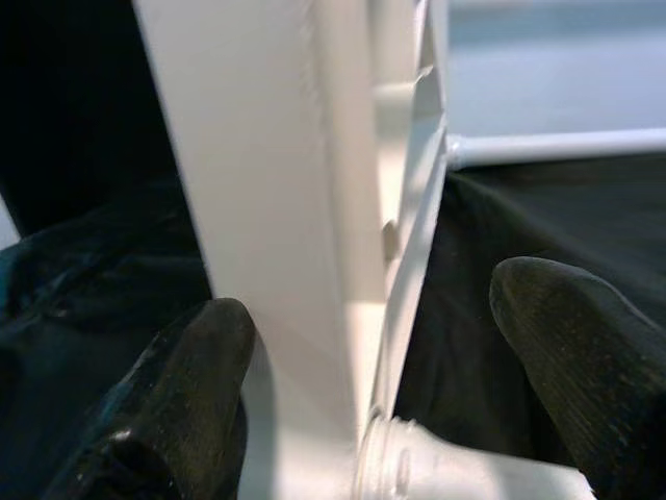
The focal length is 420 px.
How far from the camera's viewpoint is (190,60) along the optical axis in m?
0.075

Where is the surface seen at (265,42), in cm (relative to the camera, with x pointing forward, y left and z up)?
(7.1, 1.2, 3.4)

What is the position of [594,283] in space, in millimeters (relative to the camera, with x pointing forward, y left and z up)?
(76, -46, -7)

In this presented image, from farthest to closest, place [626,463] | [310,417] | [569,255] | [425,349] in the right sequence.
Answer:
[569,255], [425,349], [310,417], [626,463]

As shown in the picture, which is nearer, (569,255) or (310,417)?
(310,417)

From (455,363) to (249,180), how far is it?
17.6 centimetres

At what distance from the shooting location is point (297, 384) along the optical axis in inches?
4.11

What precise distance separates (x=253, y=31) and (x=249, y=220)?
3.5 centimetres

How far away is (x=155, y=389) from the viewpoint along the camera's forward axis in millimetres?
63

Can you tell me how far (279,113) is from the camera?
77 mm

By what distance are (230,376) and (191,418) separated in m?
0.014

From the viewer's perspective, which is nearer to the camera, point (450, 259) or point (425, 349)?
point (425, 349)

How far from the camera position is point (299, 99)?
75 mm

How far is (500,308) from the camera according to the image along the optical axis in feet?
0.324

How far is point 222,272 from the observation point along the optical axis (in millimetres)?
94

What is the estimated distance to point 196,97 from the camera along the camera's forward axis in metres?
0.077

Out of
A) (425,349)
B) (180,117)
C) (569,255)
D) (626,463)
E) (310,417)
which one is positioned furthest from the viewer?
(569,255)

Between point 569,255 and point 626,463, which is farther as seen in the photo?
point 569,255

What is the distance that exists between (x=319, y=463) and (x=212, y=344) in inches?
2.20

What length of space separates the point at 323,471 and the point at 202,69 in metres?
0.100

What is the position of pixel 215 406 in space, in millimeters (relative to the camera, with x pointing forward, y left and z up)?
(72, 20, -27)

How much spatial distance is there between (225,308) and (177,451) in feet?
0.097

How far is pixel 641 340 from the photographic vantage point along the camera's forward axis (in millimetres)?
61
